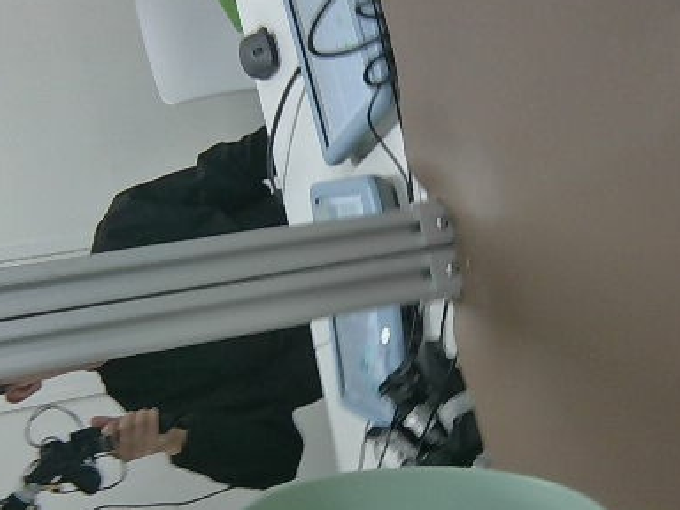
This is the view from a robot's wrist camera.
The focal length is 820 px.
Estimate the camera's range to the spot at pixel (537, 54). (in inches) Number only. 18.5
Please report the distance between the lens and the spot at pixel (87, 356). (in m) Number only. 0.508
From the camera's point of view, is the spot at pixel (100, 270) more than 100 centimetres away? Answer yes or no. no
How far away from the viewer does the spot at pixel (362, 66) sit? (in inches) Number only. 33.2
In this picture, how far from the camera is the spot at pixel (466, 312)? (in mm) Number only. 565
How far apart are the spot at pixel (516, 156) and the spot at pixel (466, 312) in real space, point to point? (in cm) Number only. 12.1
